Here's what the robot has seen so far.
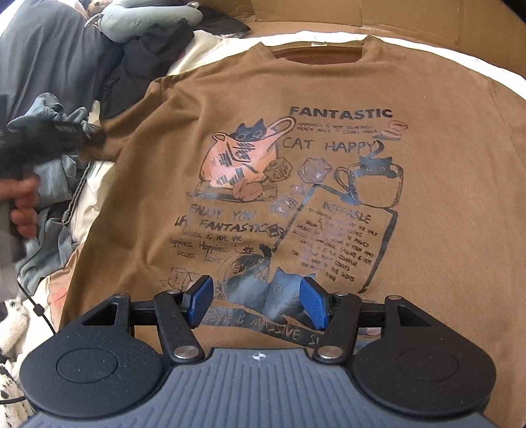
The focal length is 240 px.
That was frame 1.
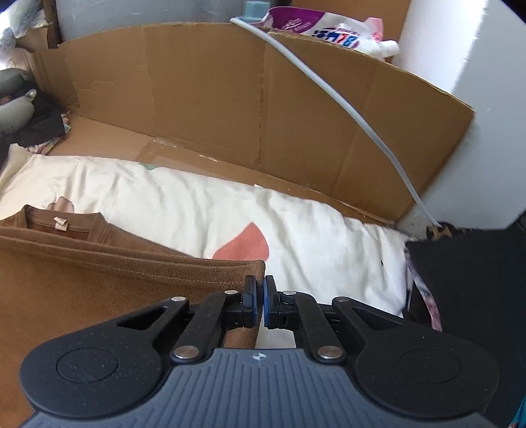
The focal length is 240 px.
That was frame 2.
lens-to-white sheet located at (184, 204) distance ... 299 mm
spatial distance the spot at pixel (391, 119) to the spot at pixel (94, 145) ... 499 mm
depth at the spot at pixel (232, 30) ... 201 mm
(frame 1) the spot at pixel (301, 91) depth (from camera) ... 263 mm
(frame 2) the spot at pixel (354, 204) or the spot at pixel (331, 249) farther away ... the spot at pixel (354, 204)
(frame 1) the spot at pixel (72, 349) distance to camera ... 45 mm
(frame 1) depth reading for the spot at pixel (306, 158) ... 229 mm
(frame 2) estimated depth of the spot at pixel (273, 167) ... 339 mm
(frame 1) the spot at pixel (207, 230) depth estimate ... 228 mm
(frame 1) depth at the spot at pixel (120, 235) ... 258 mm
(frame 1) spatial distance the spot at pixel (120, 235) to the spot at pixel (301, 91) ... 278 mm
